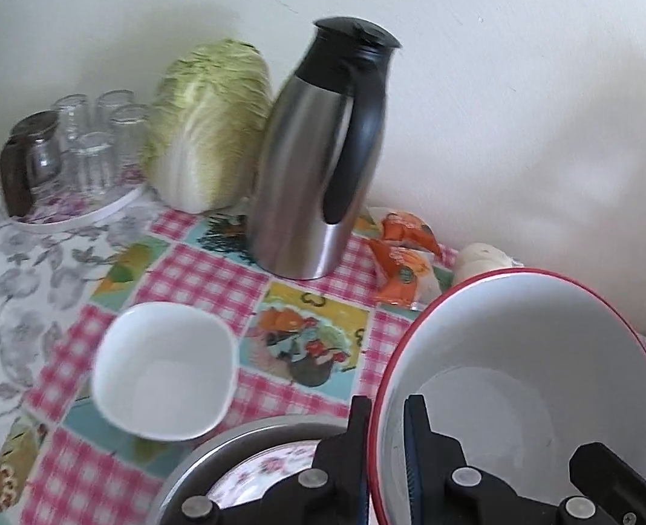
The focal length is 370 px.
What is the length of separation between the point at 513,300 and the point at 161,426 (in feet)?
0.90

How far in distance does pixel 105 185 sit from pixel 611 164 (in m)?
0.70

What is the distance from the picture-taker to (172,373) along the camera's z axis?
0.30 m

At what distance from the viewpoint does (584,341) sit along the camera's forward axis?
0.12 meters

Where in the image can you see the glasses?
[83, 144]

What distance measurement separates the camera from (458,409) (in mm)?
135

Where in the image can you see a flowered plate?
(265, 477)

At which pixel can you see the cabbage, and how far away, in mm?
[207,120], 347 mm

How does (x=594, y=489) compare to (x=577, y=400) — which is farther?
(x=577, y=400)

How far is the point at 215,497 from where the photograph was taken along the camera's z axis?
0.19 m

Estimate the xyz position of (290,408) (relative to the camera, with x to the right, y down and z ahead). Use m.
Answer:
(-0.032, 0.126, 0.306)

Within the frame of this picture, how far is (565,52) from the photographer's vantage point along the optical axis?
352 mm

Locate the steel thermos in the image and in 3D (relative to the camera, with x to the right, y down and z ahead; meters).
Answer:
[319, 163], at (-0.005, -0.091, 0.332)

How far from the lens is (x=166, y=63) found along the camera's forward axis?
483mm

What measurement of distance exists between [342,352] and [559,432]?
249 mm

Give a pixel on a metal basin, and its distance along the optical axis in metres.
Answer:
(186, 471), 0.194 metres

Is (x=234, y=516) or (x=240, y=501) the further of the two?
(x=240, y=501)

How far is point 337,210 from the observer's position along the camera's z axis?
306 millimetres

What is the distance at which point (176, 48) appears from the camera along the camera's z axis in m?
0.47

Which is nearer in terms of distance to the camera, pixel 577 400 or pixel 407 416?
pixel 407 416

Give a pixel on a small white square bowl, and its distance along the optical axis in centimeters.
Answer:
(165, 368), 29.9 centimeters

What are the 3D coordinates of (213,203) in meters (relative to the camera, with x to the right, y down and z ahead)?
(-0.135, -0.074, 0.439)

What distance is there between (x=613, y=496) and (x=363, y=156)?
26.2 cm
